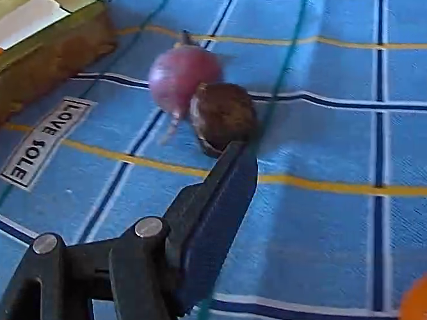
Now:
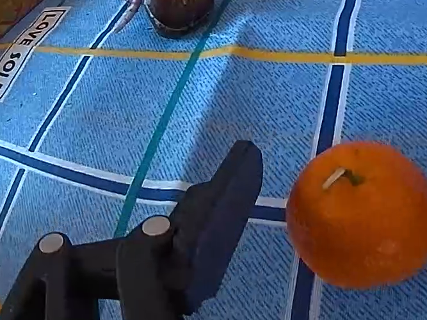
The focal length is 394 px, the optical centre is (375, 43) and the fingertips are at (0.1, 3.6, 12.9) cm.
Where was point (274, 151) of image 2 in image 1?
[335, 269]
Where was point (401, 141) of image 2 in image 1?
out of view
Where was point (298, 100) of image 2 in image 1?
[349, 226]
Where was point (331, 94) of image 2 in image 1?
[376, 221]
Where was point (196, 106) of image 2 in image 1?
[258, 229]
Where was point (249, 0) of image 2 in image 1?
[289, 129]
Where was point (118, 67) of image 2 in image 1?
[163, 180]
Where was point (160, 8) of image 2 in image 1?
[209, 131]
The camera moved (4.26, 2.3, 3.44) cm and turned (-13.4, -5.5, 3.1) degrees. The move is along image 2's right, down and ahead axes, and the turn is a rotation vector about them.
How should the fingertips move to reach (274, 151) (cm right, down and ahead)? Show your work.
In image 1: (335, 269)
Lens distortion: large, but it mostly cancels out here
With the camera's turn undone = (335, 269) rotated by (13.4, 5.5, -3.1) degrees = (384, 159)
Shift in x = 384 − 274 = 110 px
Pixels from centre = 384 − 375 = 9 px
Depth = (focal length × move right − pixels from centre × move ahead) ÷ shift = (394 × 4.26 − 9 × 3.44) ÷ 110 = (1678.44 − 30.96) ÷ 110 = 1647.48 ÷ 110 = 15.0 cm
Right of the camera ≈ -4.0 cm
Down from the camera ≈ 4.3 cm
Offset = (right, down, depth) − fingertips = (-4.0, 4.3, 15.0) − (0.1, 3.6, 12.9) = (-4.1, 0.7, 2.1) cm
Between the fingers? no
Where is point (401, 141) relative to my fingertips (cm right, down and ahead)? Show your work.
In image 1: out of view, so can't triangulate
Depth ≈ 15.0 cm
Right of the camera = (x − centre x) × depth ÷ focal length = (401 − 375) × 15.0 ÷ 394 = 1.0 cm
Down from the camera = (y − centre y) × depth ÷ focal length = (141 − 43) × 15.0 ÷ 394 = 3.7 cm
Offset = (right, down, depth) − fingertips = (1.0, 3.7, 15.0) − (0.1, 3.6, 12.9) = (0.9, 0.1, 2.1) cm
Between the fingers? no
